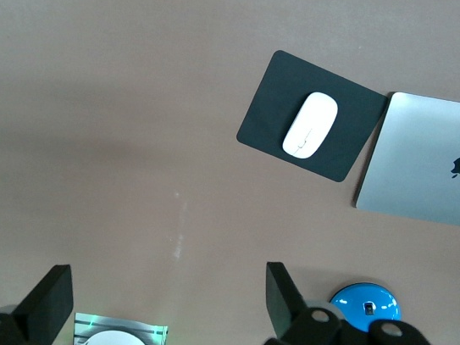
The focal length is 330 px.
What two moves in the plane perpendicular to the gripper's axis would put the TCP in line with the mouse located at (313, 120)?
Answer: 8.0 in right; 2.7 in up
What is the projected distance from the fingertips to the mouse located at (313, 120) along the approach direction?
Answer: 14.4 in
